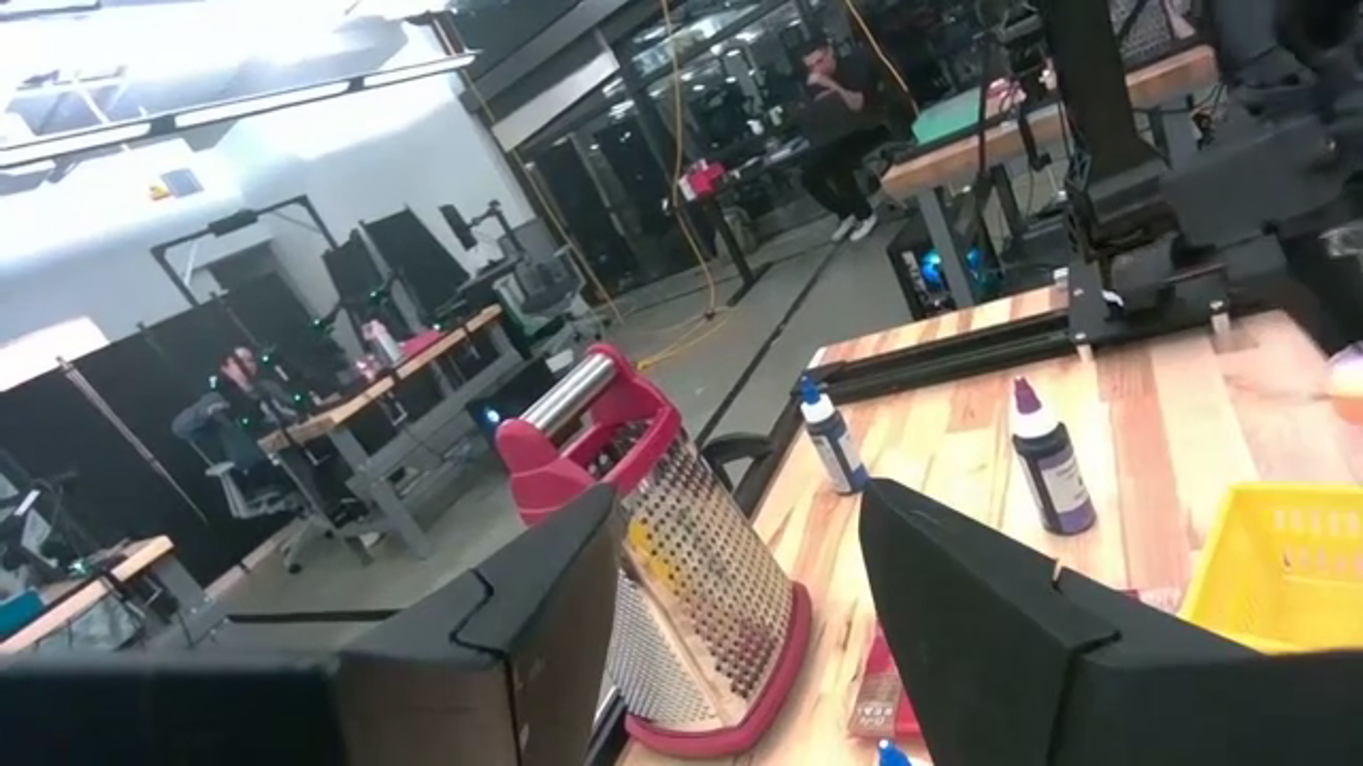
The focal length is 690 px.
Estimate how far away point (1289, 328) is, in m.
0.57
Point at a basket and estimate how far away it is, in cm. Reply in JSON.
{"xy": [1274, 594], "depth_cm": 36.8}
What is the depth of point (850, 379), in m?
0.85
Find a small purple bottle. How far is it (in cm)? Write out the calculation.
Pixel: (1044, 445)
Edges: (1023, 464), (1073, 446)
Size in the image = √((1073 - 1023)² + (464 - 446)²) = 53 px
Physical size ≈ 3.4 cm
Depth = focal length · physical size / size in the image = 690 · 3.4 / 53 = 44.3 cm
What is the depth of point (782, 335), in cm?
397.4
